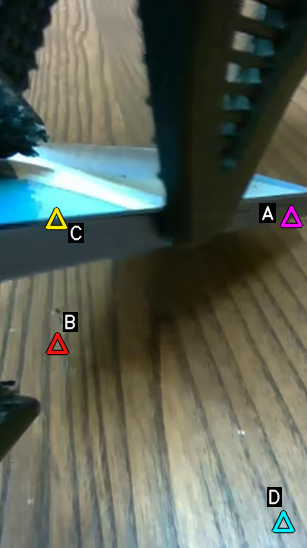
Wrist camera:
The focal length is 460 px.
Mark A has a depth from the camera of 13.9 centimetres.
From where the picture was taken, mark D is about 10.9 centimetres away.
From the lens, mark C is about 7.0 centimetres away.
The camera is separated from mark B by 15.0 centimetres.
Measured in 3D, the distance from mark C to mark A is 9.0 centimetres.
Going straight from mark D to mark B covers 8.4 centimetres.
